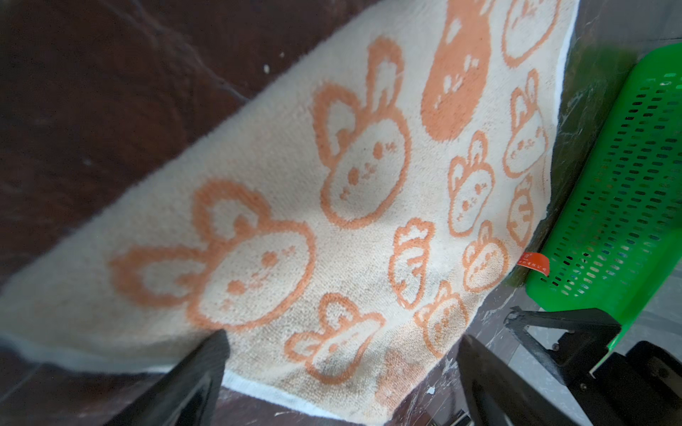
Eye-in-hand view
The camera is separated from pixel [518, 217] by 21 centimeters.
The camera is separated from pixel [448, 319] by 19 centimeters.
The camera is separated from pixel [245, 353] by 10 centimeters.
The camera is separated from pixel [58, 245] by 6 centimeters.
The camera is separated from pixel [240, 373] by 10 centimeters.
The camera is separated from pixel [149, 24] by 6 centimeters.
